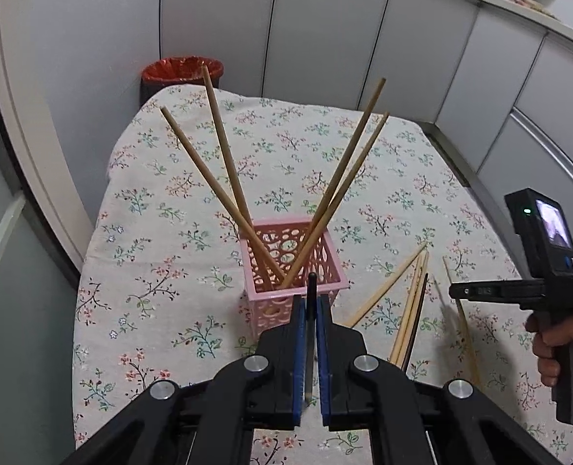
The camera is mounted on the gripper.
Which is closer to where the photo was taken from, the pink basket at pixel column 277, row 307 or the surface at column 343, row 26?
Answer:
pink basket at pixel column 277, row 307
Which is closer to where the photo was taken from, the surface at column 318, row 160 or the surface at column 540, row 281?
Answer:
surface at column 540, row 281
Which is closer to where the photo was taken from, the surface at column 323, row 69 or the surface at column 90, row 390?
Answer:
surface at column 90, row 390
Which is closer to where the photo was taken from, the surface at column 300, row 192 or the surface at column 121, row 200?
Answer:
surface at column 121, row 200
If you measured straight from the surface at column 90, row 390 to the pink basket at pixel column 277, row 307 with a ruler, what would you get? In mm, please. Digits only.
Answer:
209
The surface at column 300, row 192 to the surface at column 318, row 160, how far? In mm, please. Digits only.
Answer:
89
